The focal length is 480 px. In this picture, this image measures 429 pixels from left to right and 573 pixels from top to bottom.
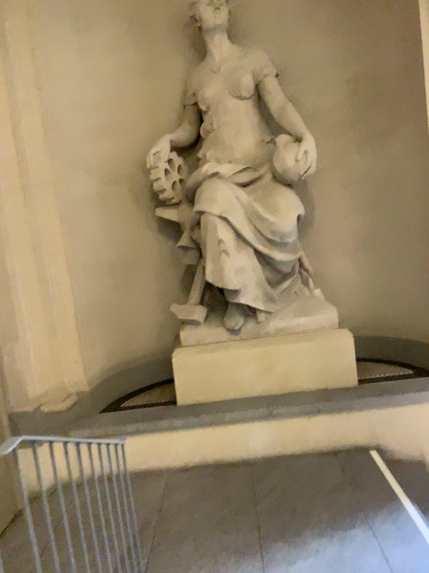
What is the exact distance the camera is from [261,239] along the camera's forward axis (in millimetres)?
3951

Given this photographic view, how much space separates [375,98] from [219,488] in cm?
359

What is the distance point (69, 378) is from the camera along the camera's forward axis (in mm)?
4180

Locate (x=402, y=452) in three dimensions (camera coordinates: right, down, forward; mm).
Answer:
(1565, 1399, 4000)

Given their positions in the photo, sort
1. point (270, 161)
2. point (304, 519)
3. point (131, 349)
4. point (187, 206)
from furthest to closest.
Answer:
point (131, 349) > point (187, 206) > point (270, 161) > point (304, 519)

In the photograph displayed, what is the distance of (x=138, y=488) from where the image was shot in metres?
3.75

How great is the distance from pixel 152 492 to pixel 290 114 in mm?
3305

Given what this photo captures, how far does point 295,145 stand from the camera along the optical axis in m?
3.91

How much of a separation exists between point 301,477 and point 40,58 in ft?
13.1

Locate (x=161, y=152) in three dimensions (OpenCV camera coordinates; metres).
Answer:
(-0.50, -1.21, 4.38)

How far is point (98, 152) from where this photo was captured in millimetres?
4590

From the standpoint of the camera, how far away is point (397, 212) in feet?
14.6

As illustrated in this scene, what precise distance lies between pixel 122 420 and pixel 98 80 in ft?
10.3

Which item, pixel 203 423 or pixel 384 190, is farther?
pixel 384 190

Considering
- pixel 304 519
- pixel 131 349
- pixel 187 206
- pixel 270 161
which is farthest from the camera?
pixel 131 349

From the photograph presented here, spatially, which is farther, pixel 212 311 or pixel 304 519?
pixel 212 311

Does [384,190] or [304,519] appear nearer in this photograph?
[304,519]

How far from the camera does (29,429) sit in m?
3.76

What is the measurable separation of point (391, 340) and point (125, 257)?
277cm

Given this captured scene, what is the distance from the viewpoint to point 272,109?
418 cm

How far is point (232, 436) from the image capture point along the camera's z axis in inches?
156

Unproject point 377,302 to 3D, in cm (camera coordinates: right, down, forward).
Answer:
(162, 17, 476)

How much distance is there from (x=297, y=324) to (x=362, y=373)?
835 mm
